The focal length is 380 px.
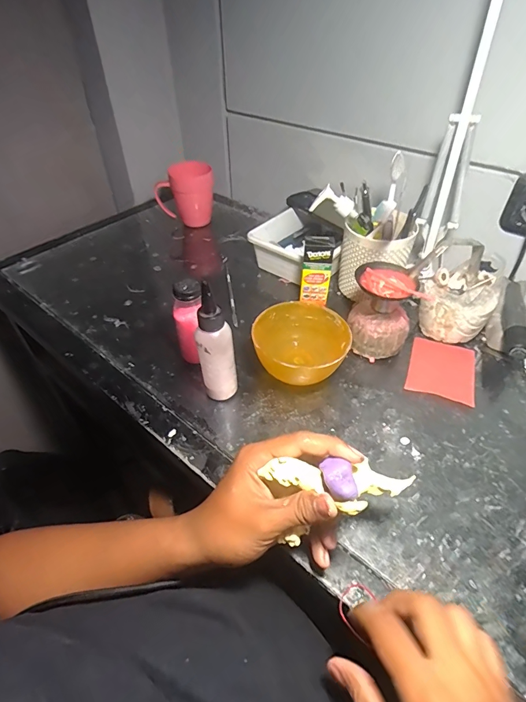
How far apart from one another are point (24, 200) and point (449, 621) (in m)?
0.81

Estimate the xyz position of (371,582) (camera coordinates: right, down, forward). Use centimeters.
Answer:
(9.0, 19.1, 31.4)

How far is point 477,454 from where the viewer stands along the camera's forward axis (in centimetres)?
39.1

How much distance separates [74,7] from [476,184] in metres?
0.64

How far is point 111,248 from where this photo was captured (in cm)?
66.1

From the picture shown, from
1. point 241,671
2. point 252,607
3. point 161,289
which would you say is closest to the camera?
point 241,671

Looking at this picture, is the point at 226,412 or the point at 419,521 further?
the point at 226,412

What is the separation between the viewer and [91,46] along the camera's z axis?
1.950 feet

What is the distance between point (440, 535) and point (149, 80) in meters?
0.84

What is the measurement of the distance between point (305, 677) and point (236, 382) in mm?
265

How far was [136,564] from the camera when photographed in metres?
0.31

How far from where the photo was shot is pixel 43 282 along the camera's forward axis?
1.974 ft

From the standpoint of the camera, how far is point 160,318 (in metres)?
0.54

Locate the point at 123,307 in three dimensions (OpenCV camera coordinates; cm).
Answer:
(-20.4, -6.4, 55.8)

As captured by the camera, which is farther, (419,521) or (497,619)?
(419,521)

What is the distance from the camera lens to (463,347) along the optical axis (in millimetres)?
500

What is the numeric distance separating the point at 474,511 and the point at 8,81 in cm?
66.9

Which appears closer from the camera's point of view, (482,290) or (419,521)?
(419,521)

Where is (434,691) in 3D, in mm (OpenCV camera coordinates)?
(94, 186, 208)

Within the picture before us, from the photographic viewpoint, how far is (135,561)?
31.5cm

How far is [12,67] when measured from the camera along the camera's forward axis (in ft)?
1.33

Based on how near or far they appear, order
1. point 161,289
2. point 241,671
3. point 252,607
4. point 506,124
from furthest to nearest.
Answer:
point 506,124 → point 161,289 → point 252,607 → point 241,671

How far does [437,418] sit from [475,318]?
0.445 ft
